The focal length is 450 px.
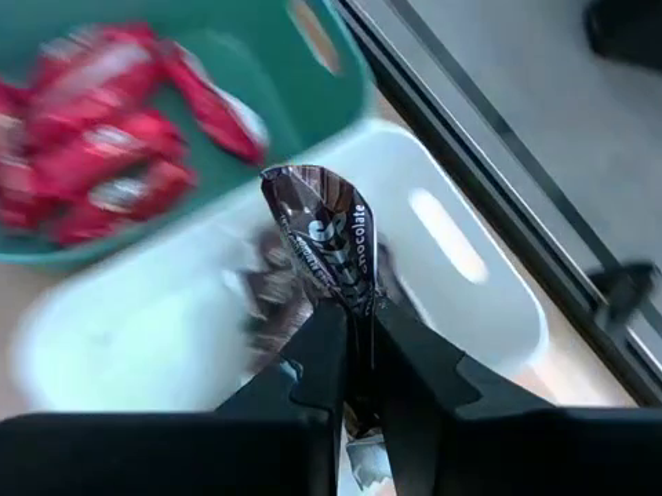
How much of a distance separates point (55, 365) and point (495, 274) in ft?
0.65

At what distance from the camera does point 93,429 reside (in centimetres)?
3.4

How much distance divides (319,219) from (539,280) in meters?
0.27

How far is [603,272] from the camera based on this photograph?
34.1cm

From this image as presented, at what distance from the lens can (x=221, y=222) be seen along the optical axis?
19.4 cm

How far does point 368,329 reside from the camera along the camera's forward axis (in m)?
0.10

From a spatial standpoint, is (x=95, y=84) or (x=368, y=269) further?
(x=95, y=84)

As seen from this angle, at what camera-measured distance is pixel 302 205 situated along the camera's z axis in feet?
0.37

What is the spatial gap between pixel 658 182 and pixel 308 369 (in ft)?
7.17

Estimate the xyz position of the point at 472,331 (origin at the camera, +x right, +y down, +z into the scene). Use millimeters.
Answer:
(76, 45, 243)

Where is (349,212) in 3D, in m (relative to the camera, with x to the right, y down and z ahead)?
(0.005, -0.009, 0.113)

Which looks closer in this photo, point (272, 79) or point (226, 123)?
point (226, 123)

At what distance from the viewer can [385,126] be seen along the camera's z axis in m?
0.23

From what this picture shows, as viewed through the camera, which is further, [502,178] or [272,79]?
[502,178]

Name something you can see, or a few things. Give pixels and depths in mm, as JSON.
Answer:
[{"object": "dark chocolate bar", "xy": [324, 241], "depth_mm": 110}]

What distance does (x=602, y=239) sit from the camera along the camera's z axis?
5.251 feet

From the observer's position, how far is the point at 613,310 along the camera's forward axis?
0.31 metres

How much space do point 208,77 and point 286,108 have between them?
53mm
